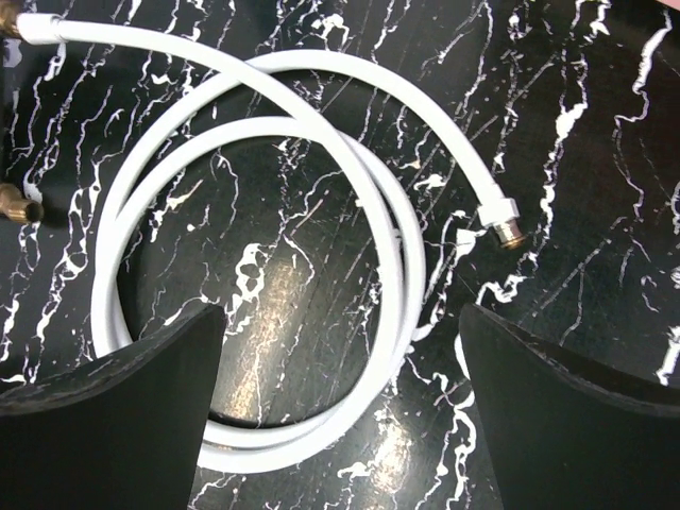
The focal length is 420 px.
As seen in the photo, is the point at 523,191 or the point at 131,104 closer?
the point at 523,191

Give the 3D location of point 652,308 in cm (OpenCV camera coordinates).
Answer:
(19.8, 3.2, 26.4)

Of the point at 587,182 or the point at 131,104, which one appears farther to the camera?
the point at 131,104

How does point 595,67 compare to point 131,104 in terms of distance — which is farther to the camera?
point 131,104

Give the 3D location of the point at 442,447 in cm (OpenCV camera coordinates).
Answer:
(6.6, 12.7, 28.0)

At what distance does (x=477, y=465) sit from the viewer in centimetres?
27.4

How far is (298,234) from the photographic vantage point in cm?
31.3

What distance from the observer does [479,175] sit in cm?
27.9

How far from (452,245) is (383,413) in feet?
0.415

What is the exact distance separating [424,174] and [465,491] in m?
0.218

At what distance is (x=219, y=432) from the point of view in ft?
0.975

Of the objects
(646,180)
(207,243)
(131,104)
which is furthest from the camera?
(131,104)

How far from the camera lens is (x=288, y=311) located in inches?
12.14

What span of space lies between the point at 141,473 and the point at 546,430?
0.089 meters

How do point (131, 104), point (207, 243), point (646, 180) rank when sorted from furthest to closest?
point (131, 104), point (207, 243), point (646, 180)

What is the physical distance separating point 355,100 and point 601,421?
0.947 ft

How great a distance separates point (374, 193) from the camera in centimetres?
27.1

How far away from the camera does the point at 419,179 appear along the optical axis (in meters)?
0.300

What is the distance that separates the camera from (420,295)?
280 mm

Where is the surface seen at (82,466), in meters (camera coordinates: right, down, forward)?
(-0.046, 0.036, 0.072)

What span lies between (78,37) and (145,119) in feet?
0.260

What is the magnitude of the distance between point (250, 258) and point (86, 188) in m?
0.163

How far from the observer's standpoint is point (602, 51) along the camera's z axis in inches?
11.25
